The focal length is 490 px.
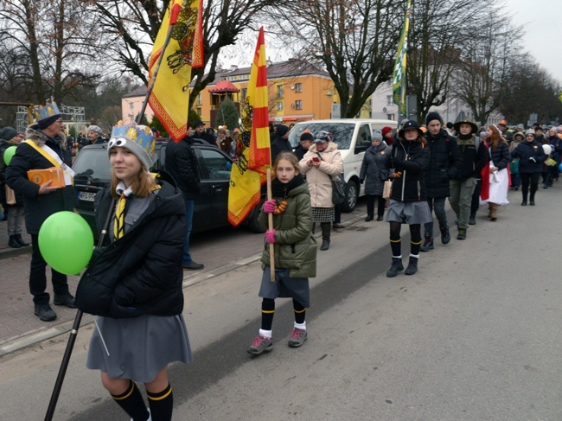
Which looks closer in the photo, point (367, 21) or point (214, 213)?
point (214, 213)

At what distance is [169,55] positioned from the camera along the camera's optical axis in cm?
340

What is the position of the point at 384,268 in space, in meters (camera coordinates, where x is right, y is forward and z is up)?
(1.40, 6.69, -0.79)

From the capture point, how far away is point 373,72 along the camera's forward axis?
22.0m

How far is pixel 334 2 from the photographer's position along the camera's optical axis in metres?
15.2

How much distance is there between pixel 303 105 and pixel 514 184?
56.2 metres

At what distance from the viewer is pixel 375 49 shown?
21172mm

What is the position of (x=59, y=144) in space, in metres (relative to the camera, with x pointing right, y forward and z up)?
(-2.20, 4.89, 0.65)

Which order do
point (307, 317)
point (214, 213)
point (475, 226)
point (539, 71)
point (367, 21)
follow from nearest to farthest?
1. point (307, 317)
2. point (214, 213)
3. point (475, 226)
4. point (367, 21)
5. point (539, 71)

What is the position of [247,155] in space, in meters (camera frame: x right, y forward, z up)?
(-0.29, 4.27, 0.48)

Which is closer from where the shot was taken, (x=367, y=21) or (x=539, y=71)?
(x=367, y=21)

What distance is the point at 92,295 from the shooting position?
2293 millimetres

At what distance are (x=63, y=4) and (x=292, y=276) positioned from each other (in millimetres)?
13425

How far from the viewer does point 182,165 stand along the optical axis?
646cm

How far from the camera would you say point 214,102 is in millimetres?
53938

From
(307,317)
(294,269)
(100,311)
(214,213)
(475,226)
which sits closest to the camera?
(100,311)

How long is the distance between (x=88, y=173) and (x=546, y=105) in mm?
66821

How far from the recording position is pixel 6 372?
151 inches

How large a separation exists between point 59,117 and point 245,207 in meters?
2.06

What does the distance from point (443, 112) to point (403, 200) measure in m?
57.1

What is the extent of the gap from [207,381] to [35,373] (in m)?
1.37

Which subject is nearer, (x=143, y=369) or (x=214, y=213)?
(x=143, y=369)

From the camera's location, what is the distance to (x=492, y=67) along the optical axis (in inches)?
1770
